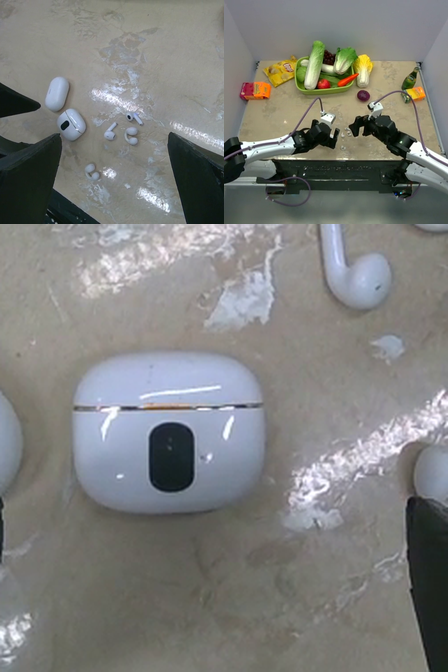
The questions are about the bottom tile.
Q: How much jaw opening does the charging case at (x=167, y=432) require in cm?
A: 5.2
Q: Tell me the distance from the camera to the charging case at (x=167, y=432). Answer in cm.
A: 18.5
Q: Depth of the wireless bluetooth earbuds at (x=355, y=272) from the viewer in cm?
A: 20.4
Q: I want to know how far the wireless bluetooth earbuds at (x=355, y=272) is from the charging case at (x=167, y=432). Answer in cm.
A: 7.3
